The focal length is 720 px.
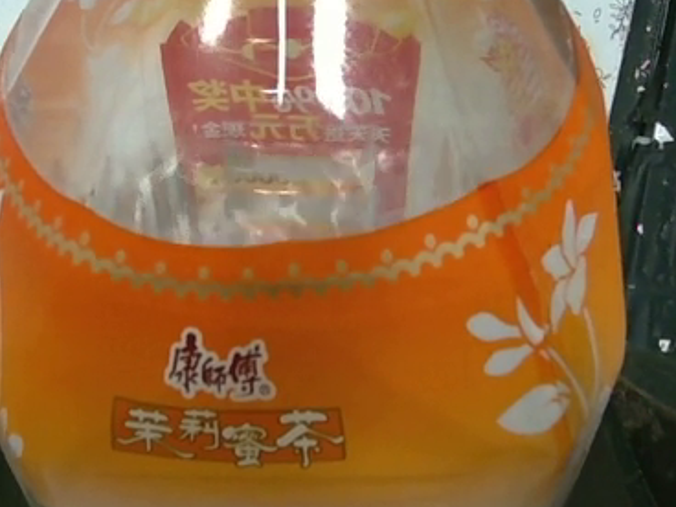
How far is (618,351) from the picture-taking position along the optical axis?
8.1 cm

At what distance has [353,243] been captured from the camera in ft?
0.202

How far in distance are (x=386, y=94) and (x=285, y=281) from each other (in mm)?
20

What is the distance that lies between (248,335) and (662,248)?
0.317 meters

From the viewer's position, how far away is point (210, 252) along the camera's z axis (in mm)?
61

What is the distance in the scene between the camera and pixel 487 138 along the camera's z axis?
6.7 centimetres

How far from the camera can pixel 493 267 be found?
0.065 meters

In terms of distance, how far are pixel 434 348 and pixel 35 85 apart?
0.047 m

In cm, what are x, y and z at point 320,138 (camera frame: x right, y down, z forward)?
(-0.2, -1.0, 6.5)

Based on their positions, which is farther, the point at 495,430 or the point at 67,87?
the point at 67,87

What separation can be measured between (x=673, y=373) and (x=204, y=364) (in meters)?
0.060

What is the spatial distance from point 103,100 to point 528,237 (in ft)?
0.138

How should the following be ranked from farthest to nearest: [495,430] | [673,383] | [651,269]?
[651,269] → [673,383] → [495,430]

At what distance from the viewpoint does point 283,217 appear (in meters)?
0.062

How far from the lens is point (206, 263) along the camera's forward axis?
6.1 cm

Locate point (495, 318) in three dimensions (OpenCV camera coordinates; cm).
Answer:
(1.4, 0.6, 6.6)

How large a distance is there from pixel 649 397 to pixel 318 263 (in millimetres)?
44

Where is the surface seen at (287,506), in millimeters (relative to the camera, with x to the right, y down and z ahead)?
(-5, 24, 71)

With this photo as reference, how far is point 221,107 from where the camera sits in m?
0.065

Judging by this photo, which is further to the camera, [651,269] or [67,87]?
[651,269]

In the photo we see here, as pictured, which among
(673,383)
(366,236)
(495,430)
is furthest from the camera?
(673,383)

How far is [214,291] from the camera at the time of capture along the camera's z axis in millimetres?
62
